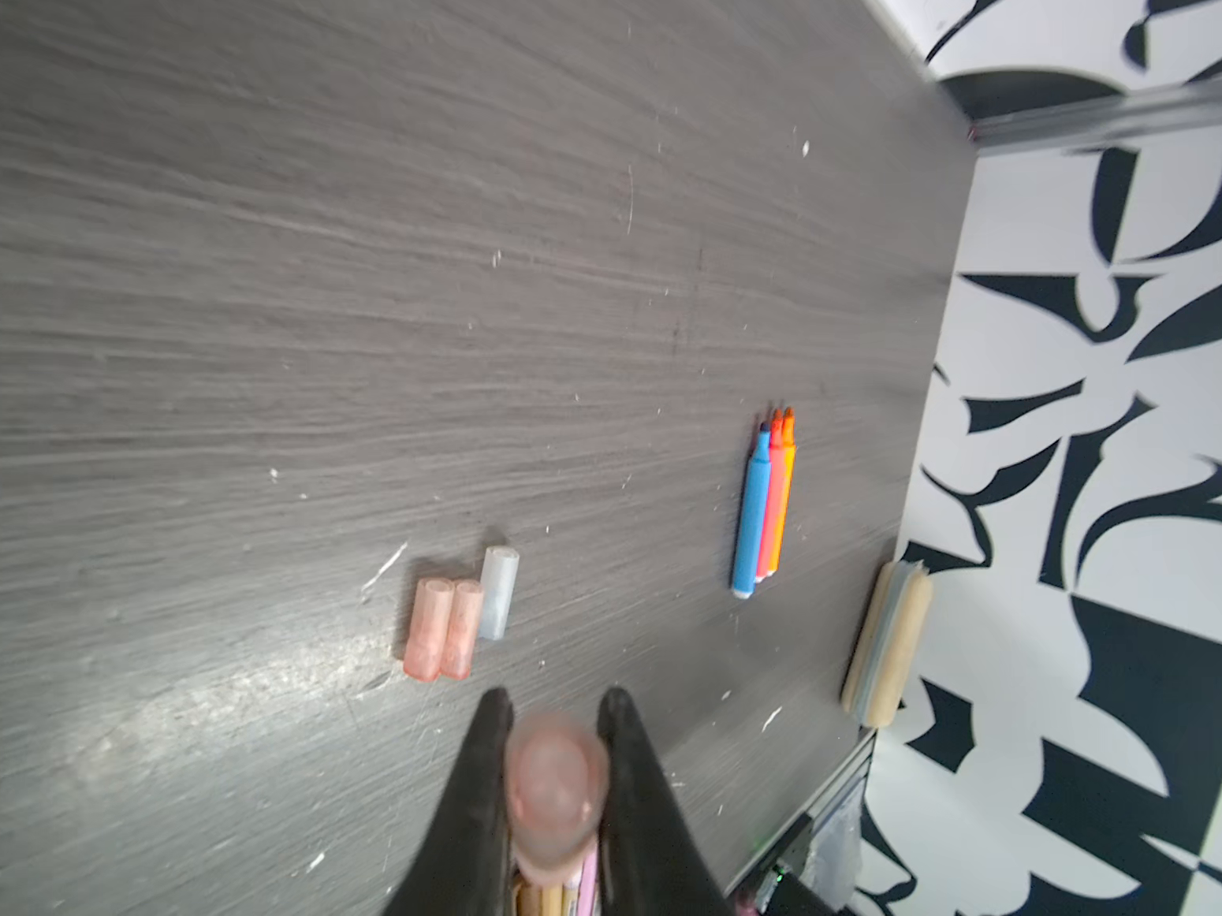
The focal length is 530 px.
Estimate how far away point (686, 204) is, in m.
0.290
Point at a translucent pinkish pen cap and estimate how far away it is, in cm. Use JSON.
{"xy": [556, 753], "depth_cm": 7.5}
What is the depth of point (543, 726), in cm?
8.1
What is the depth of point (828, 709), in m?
0.608
